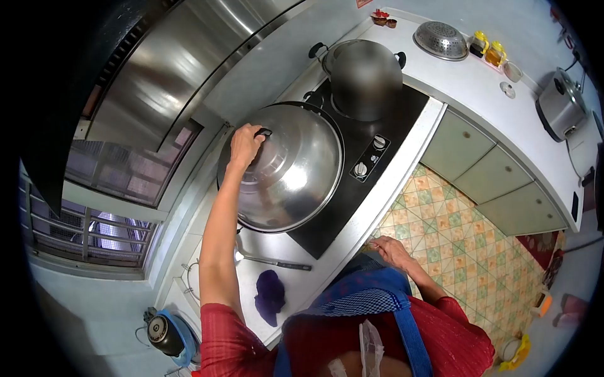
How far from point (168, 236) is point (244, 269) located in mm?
396

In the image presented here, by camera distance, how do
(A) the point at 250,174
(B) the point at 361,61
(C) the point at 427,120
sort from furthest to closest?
(C) the point at 427,120 → (B) the point at 361,61 → (A) the point at 250,174

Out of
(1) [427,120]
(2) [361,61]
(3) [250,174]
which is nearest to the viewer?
(3) [250,174]

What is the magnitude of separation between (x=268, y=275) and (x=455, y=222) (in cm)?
127.2

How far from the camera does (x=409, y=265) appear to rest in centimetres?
43.0

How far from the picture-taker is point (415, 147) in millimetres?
614

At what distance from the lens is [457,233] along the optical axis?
3.548 feet

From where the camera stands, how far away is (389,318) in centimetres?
20.6

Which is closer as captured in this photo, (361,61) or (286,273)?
(361,61)

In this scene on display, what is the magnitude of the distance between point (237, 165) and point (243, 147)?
0.043m

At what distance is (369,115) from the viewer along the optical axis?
762 mm

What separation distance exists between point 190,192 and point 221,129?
0.949 ft

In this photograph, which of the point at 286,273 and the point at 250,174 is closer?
the point at 250,174

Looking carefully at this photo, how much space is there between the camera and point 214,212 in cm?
31.5

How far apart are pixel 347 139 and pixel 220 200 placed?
0.638 m

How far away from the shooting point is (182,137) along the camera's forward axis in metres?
0.696

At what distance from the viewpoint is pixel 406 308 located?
0.701 feet

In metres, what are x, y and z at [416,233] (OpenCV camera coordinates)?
(0.702, 0.323, 1.194)

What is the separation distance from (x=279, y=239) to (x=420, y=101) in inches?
34.92

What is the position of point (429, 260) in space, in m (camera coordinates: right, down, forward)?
(0.792, 0.514, 1.114)

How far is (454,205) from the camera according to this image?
1.132 m

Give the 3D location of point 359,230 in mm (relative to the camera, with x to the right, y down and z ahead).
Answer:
(141, 142, 609)
